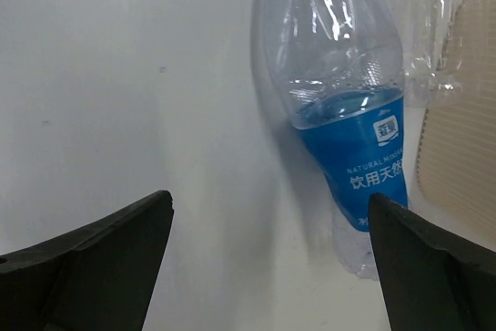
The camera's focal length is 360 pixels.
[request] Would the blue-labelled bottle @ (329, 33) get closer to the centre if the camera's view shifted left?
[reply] no
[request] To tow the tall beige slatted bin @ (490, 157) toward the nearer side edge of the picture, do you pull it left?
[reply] no
